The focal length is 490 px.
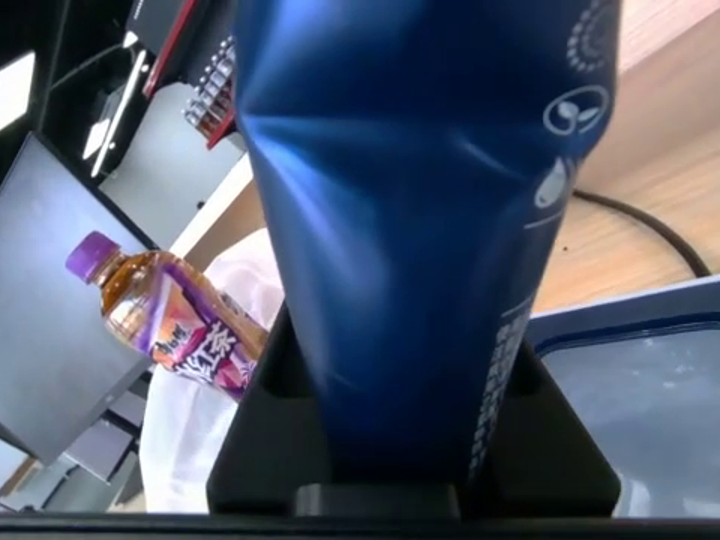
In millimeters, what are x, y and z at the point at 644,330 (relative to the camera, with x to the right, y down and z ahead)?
(77, 16, 133)

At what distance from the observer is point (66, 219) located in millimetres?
568

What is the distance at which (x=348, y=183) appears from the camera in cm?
4.4

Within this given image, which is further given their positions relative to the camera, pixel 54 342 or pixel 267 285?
pixel 54 342

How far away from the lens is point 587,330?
14.8 centimetres

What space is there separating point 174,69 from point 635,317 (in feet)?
7.53

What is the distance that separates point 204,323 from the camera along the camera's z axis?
11.76 inches

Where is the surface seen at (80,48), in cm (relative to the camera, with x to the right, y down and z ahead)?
(-214.6, -170.0, 368.2)

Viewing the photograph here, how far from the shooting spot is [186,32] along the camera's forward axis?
1.93 meters

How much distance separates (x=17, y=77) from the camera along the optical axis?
341.1 cm

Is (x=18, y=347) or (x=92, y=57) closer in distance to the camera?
(x=18, y=347)

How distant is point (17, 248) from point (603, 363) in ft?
2.22

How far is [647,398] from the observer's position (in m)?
0.12

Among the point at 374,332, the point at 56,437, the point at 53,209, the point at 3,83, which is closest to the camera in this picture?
the point at 374,332

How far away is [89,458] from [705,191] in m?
1.20

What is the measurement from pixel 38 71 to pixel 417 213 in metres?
4.44

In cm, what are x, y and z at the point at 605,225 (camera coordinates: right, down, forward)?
(14.2, -2.6, 28.6)

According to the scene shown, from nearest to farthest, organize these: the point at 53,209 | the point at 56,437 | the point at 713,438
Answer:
the point at 713,438
the point at 53,209
the point at 56,437

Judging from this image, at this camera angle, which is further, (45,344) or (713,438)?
(45,344)

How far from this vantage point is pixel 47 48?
3465mm

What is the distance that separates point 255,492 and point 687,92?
0.35 meters

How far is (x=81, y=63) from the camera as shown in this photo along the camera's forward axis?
379.5cm

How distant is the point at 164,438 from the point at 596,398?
1.064 ft
